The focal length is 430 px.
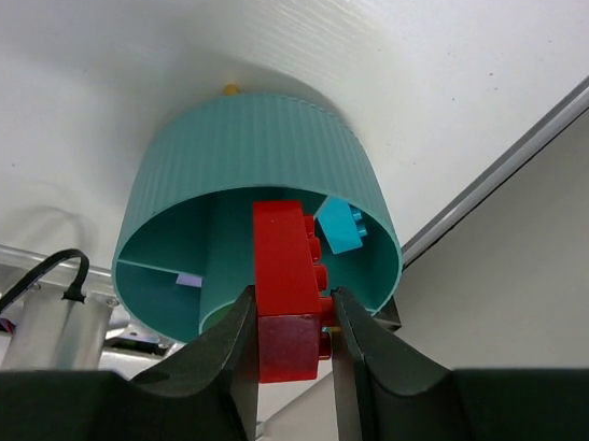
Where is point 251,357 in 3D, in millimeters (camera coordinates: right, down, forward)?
(-10, 33, 101)

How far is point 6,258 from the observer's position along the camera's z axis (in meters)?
0.32

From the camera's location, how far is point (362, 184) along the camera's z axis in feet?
0.65

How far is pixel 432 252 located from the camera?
42.9cm

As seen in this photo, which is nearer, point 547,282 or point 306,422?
point 547,282

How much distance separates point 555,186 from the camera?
0.33m

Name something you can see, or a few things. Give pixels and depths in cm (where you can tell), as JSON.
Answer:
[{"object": "red lego", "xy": [288, 284], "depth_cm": 13.5}, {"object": "round teal dish", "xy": [264, 150], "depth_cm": 18.6}, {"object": "cyan lego", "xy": [336, 225], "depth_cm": 24.3}, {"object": "metal rail", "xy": [533, 144], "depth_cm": 31.5}, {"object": "pale brick", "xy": [188, 281]}]

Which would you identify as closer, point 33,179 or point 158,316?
point 158,316

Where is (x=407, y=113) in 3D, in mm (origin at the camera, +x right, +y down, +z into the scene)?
(71, -67, 264)

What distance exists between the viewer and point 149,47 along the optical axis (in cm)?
22.1

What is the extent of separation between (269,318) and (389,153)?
0.19m

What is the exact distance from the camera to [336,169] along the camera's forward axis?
0.629ft

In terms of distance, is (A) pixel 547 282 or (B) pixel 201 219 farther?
(A) pixel 547 282

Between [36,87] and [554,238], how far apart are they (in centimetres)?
36.2

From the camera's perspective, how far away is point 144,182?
0.665 ft

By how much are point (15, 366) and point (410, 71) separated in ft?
1.06

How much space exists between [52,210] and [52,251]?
4.7cm

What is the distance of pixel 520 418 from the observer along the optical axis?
0.03 meters
